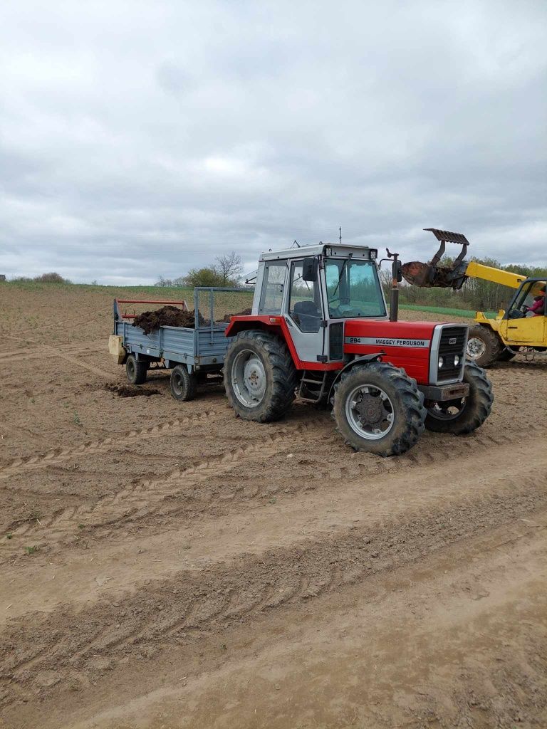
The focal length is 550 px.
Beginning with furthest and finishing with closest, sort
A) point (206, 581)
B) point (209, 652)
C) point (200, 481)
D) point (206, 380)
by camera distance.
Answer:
point (206, 380), point (200, 481), point (206, 581), point (209, 652)

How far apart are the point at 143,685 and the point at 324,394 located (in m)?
4.95

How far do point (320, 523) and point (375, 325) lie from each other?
305 cm

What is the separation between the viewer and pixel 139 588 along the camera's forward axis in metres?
3.58

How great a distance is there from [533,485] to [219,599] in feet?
11.4

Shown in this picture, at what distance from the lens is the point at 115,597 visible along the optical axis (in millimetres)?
3486

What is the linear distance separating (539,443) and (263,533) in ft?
13.9

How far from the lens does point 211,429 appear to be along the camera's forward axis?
25.0ft

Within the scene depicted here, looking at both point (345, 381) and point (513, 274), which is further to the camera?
point (513, 274)

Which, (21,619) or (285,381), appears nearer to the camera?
(21,619)

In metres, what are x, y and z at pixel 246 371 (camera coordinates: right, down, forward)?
(-0.41, 0.11, 8.36)

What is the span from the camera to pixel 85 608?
11.1 feet

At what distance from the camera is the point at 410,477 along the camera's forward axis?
5637 mm

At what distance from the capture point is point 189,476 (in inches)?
225

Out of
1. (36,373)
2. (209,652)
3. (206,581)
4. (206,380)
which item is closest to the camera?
(209,652)

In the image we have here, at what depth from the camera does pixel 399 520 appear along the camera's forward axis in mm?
4547

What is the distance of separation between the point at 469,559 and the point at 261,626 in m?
1.66

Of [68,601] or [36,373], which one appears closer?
[68,601]

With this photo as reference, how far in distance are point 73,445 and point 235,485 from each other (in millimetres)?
2531

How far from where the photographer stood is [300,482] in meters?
5.55

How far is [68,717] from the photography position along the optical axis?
2625mm

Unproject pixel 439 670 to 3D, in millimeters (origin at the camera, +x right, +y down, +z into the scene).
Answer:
(851, 1575, 2824)

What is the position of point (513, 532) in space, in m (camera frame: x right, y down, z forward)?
(1.92, 1.34, 4.40)
